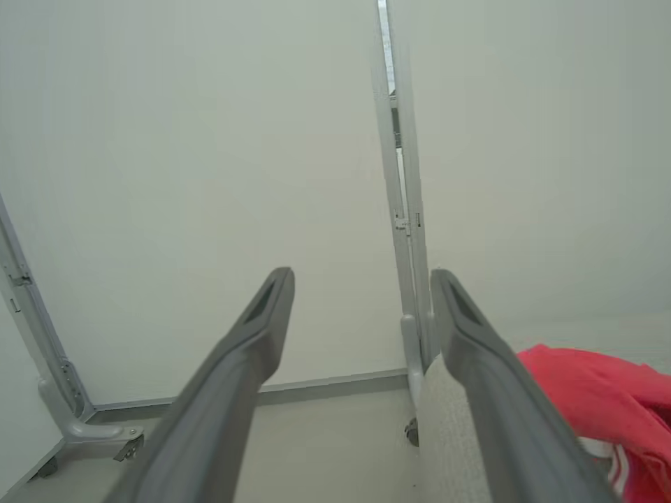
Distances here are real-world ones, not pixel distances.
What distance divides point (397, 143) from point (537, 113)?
31.3cm

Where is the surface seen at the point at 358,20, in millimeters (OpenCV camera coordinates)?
(49, -497, 725)

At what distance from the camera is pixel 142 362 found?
98.2cm

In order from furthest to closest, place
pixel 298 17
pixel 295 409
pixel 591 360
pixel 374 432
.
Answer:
pixel 295 409, pixel 374 432, pixel 298 17, pixel 591 360

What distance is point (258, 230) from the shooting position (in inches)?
33.83

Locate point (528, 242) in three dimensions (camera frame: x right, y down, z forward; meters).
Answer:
(0.465, -0.021, 0.804)

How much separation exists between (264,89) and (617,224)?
879mm

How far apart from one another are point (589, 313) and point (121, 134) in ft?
4.003

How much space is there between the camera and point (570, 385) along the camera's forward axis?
0.852ft

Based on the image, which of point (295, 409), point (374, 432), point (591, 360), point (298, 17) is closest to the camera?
point (591, 360)

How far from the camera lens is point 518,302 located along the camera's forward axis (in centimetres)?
84.5

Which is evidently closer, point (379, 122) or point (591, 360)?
point (591, 360)

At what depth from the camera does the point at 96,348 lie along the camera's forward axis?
0.975 meters

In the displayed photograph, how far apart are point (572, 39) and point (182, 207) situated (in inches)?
37.73

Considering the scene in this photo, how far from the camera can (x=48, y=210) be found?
2.850ft

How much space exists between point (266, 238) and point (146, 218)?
0.301m

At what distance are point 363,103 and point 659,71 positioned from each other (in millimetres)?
649

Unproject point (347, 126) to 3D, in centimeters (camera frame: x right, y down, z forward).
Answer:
(2.8, -28.8, 78.3)

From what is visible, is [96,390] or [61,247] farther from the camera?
[96,390]

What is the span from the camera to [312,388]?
1.024 m

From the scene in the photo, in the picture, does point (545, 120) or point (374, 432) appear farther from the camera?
point (374, 432)

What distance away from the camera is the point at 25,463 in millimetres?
788

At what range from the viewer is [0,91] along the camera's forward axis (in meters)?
0.791
